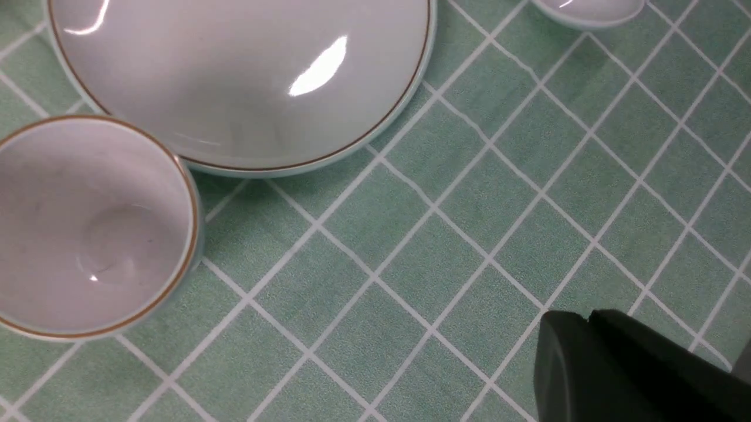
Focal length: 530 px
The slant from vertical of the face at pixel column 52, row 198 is 7°.
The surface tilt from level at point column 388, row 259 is 0°.
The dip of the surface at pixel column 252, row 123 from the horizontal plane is 6°.
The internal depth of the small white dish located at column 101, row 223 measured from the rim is 2.8 inches.
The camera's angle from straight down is 16°.
